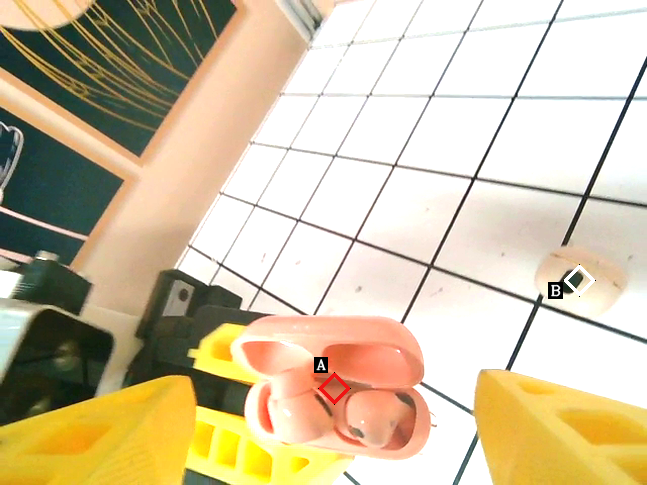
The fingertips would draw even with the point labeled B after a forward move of 6.9 inches.
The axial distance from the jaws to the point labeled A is 0.9 inches.
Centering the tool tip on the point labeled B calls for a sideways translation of 7.1 inches right.
